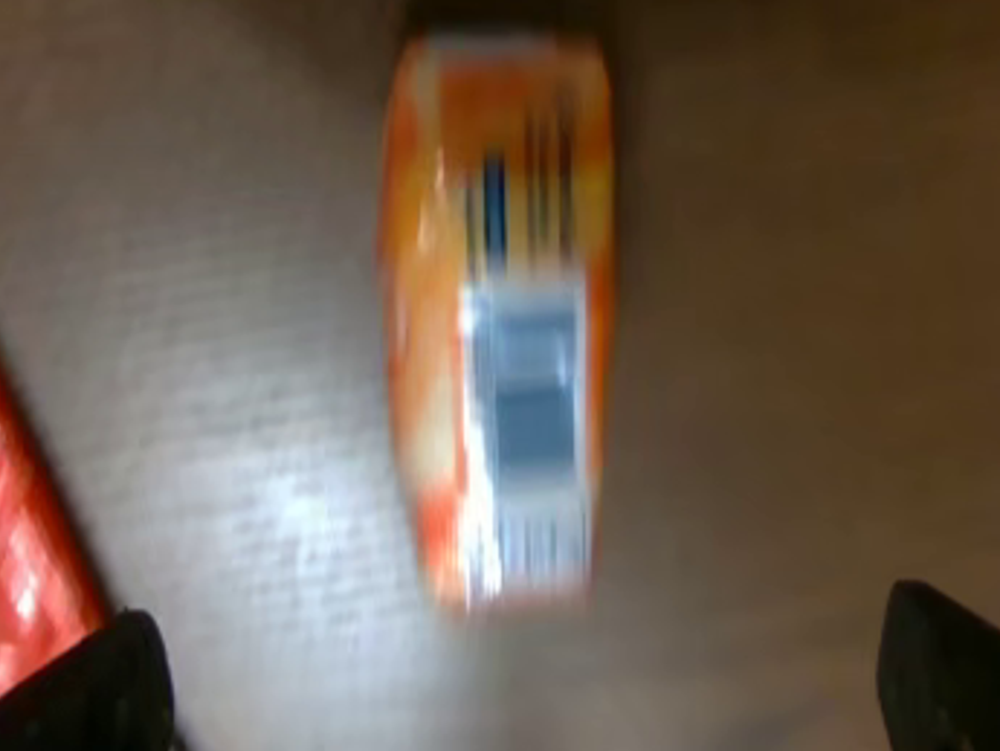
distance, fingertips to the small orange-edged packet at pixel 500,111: 63 millimeters.
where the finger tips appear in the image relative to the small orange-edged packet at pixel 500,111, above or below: Below.
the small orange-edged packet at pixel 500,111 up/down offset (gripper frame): 49 millimeters up.
